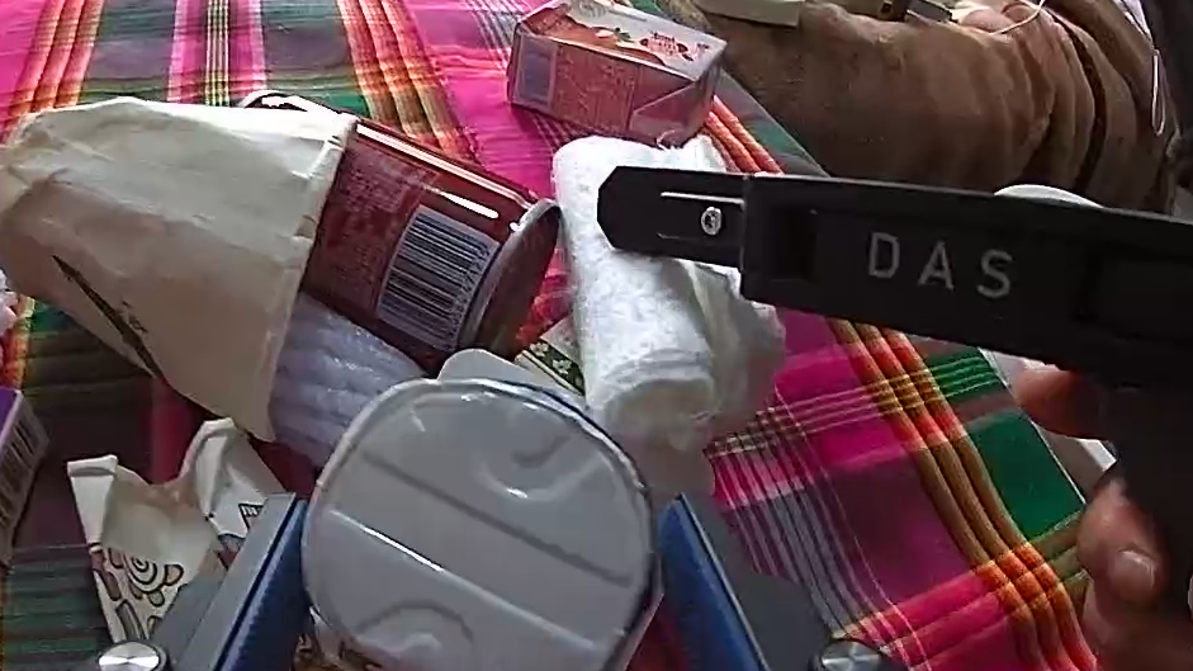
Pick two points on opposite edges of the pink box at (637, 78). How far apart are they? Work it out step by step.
Actual size ≈ 7.4 cm
Endpoints: (514, 38), (711, 103)
Size in pixels = √((711 − 514)² + (103 − 38)²) = 207 px
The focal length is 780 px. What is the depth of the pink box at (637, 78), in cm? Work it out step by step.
Distance from the camera = focal length × actual size / size in pixels = 780 × 7.4 / 207 = 27.9 cm
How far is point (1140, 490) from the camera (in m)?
0.09
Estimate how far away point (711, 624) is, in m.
0.09
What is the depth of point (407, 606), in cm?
10.0
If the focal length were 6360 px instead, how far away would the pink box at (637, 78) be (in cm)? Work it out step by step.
Distance from the camera = focal length × actual size / size in pixels = 6360 × 7.4 / 207 = 227.4 cm
